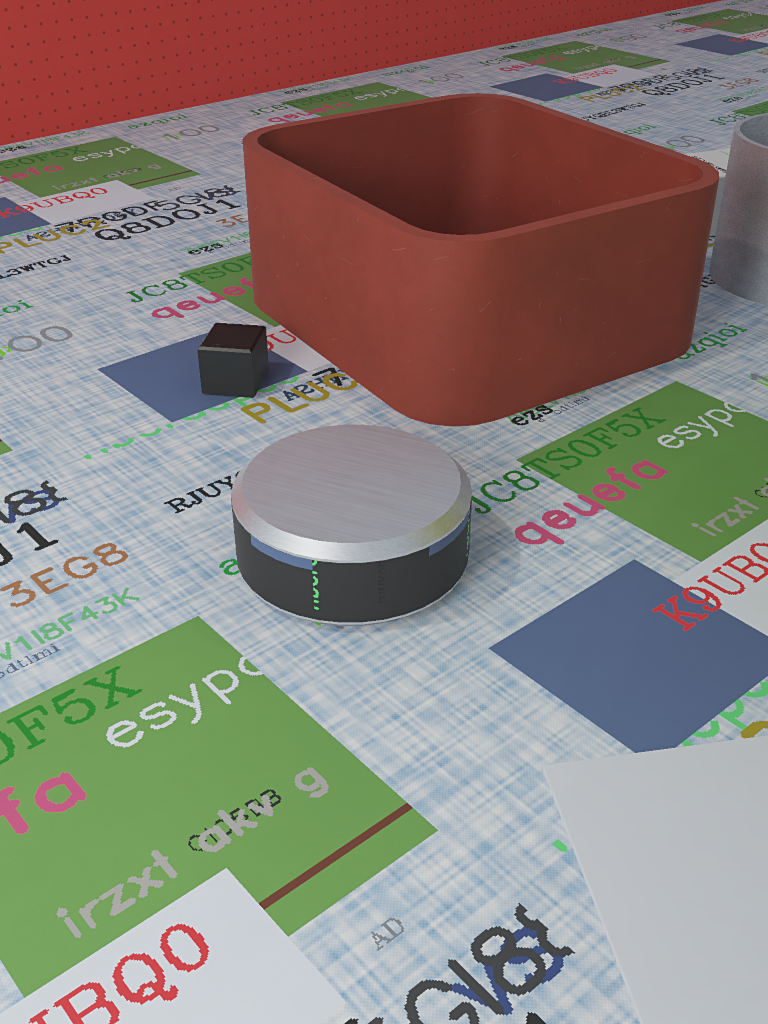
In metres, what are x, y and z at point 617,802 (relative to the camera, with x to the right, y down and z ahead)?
(0.066, 0.082, 0.313)

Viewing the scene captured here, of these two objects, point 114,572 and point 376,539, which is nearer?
point 376,539

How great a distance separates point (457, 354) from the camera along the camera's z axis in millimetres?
472

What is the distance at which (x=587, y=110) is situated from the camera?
925 mm

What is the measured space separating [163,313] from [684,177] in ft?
0.897

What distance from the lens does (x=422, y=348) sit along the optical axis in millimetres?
475

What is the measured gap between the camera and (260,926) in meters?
0.283

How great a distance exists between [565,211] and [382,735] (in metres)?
0.376

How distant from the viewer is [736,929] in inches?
10.99

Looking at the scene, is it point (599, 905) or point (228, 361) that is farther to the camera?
point (228, 361)

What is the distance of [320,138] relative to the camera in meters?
0.594

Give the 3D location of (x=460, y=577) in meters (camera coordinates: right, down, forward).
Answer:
(0.027, 0.023, 0.393)

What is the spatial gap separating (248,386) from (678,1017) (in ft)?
1.089

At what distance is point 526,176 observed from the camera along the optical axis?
24.92 inches

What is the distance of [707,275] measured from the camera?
0.634 meters

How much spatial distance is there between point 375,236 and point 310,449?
0.116 meters

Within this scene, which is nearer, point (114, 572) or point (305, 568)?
point (305, 568)
